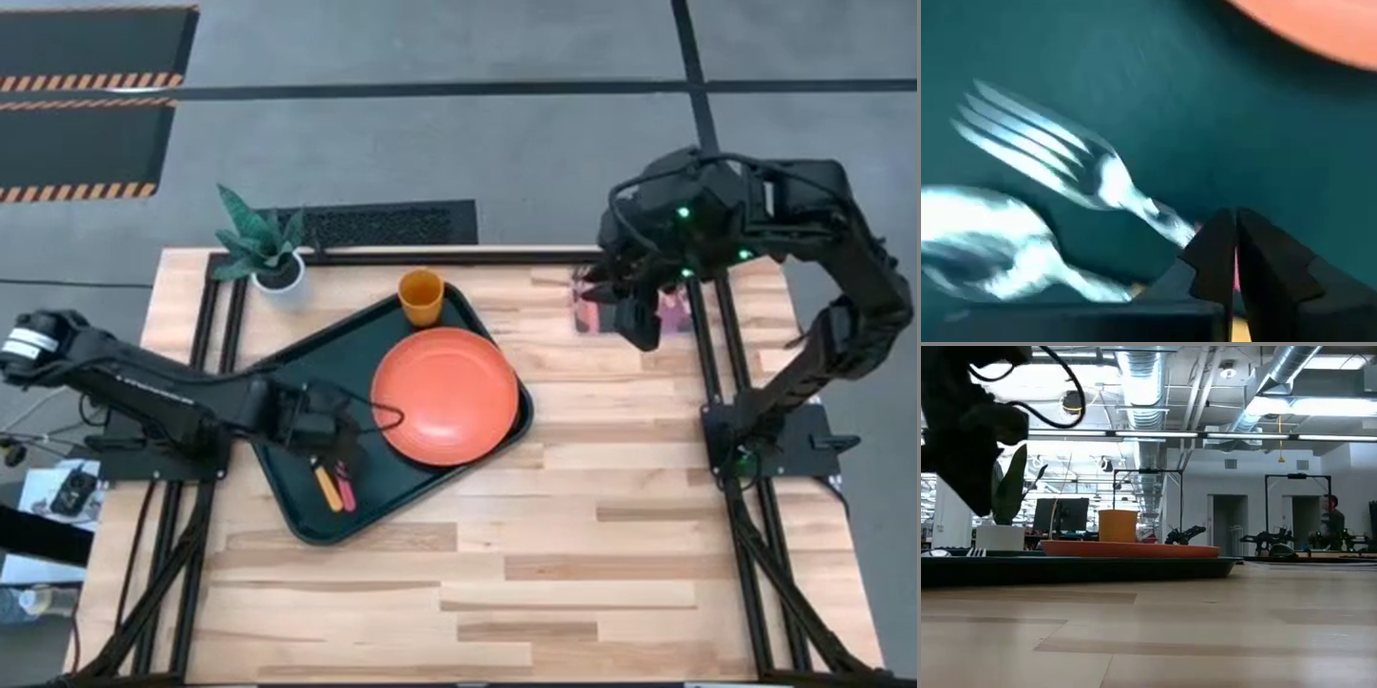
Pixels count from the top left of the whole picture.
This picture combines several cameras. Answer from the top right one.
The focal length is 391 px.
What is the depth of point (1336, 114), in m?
0.18
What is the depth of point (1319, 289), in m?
0.06
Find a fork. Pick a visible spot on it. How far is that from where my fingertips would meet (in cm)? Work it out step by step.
Where the fingertips would meet: at (1234, 225), depth ≈ 11.0 cm
Fork: at (1044, 152), depth ≈ 16.4 cm
Ahead = object depth - fingertip depth = 16.4 - 11.0 = 5.4 cm
Right of the fingertips ≈ -7.5 cm
Down from the fingertips ≈ -2.1 cm
Straight-line distance = √(ahead² + right² + down²) = √(5.4² + (-7.5)² + (-2.1)²) = 9.5 cm
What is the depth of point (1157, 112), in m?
0.17
